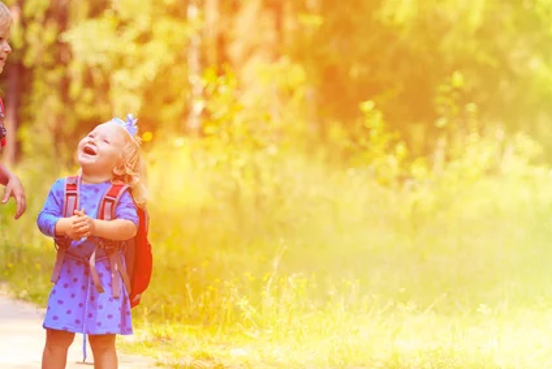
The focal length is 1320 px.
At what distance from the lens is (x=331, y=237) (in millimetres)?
13442

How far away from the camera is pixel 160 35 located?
3095 cm

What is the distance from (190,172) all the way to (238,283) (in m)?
7.36

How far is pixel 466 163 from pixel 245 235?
11.4 feet

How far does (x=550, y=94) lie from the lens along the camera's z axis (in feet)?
71.5

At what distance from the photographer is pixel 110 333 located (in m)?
5.97

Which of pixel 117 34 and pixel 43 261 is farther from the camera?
pixel 117 34

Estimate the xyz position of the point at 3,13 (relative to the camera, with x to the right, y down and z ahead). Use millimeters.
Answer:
(-1227, -768, 5883)

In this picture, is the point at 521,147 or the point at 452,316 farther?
the point at 521,147

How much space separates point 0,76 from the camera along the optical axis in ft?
119

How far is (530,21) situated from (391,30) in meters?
2.26

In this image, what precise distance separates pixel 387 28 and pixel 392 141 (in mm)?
2649

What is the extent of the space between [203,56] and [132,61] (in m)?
1.80

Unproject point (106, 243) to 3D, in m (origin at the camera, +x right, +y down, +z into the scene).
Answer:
(-0.79, 0.27, 6.06)

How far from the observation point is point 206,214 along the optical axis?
47.9ft

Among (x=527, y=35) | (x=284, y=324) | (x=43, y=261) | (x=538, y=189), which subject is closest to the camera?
(x=284, y=324)

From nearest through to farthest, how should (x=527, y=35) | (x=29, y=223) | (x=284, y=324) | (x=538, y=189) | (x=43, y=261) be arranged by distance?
(x=284, y=324) < (x=43, y=261) < (x=29, y=223) < (x=538, y=189) < (x=527, y=35)

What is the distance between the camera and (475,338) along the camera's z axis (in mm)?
8676

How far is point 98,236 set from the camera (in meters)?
6.00

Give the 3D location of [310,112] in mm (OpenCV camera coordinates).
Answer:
(562, -1169, 21501)

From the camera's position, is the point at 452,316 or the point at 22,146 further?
the point at 22,146

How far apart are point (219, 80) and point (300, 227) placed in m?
1.99

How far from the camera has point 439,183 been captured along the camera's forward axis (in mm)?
15772
